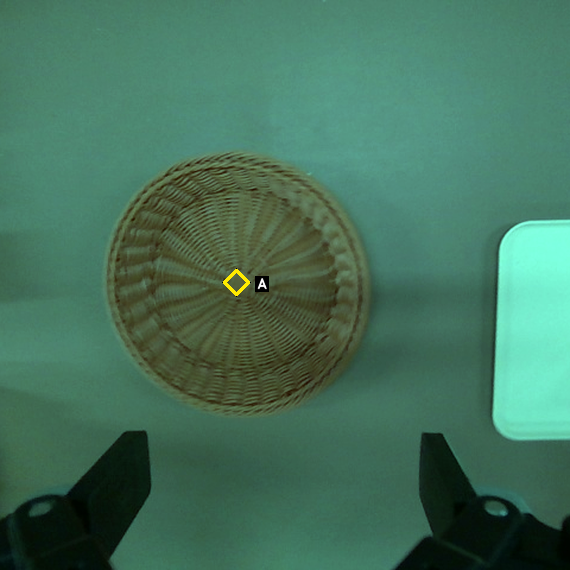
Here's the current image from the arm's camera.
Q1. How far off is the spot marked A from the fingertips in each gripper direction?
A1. 8.6 cm to the left, then 0.0 cm up, then 38.2 cm forward

